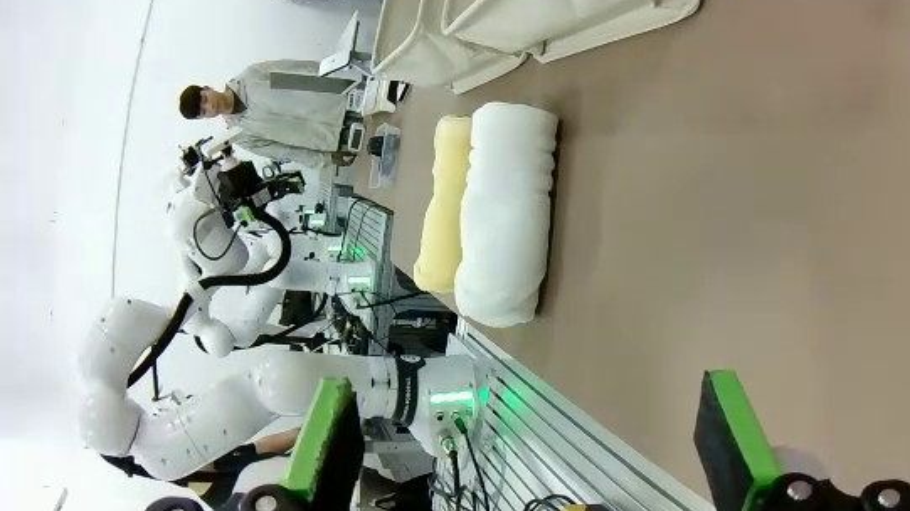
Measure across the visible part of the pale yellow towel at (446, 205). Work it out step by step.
Actual span ≈ 20.8 cm
Edge pixels: (433, 292), (460, 116)
Apparent span = √((460 − 433)² + (292 − 116)²) = 178 px
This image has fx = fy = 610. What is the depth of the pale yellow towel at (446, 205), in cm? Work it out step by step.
Distance = focal length × actual span ÷ apparent span = 610 × 20.8 ÷ 178 = 71.3 cm
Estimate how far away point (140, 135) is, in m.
4.295
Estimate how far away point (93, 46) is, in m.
4.050
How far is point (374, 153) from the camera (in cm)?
236.8
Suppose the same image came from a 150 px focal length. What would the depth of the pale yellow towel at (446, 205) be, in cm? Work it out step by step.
Distance = focal length × actual span ÷ apparent span = 150 × 20.8 ÷ 178 = 17.5 cm
